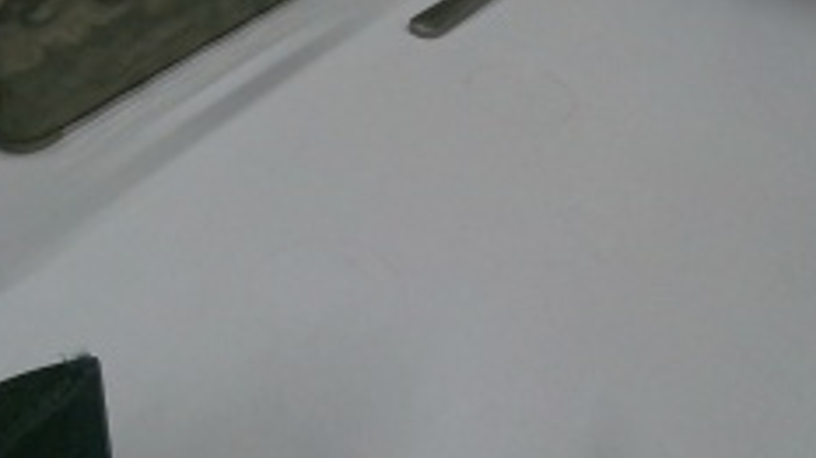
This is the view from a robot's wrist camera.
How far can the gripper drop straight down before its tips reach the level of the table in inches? The drop is 2.1 in.
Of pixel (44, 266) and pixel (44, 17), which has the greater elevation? It's pixel (44, 17).
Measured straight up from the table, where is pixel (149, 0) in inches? It's 1.1 in up.
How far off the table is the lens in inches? The camera is at 5.5 in.
